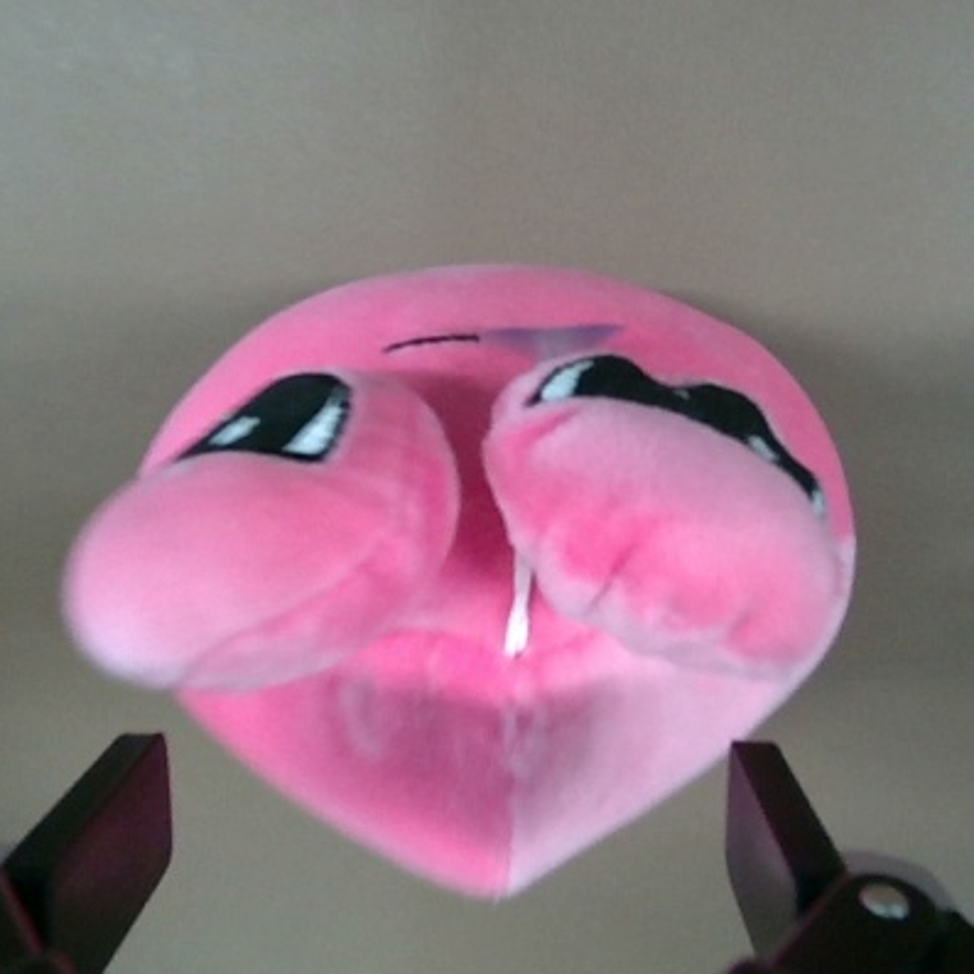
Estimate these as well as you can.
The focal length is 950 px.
With respect to the gripper tips, the lateral displacement of the floppy ears at (256, 565) is 2cm left.
From where the picture was taken, the floppy ears at (256, 565) is about 11cm away.
Going by the hand-eye camera, the hand must shift toward the floppy ears at (256, 565) up.
